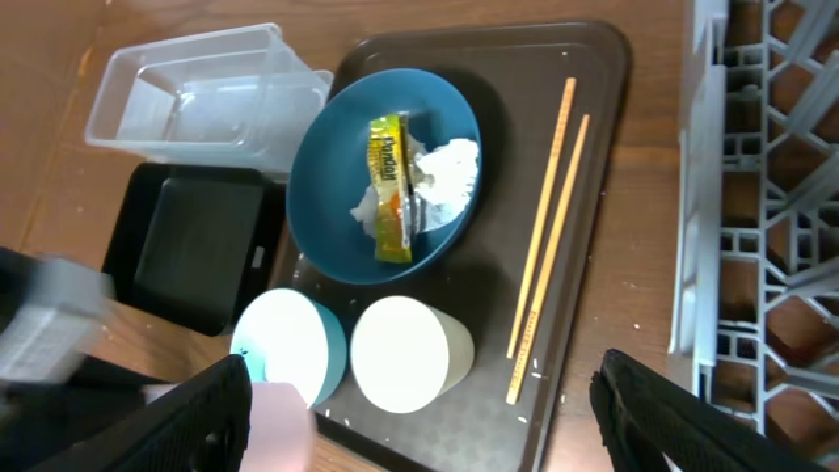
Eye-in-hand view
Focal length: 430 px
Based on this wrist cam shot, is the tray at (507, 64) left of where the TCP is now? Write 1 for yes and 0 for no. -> 0
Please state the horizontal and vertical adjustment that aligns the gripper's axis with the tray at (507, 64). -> right: 0.083 m / up: 0.051 m
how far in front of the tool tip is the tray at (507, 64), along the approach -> 0.354 m
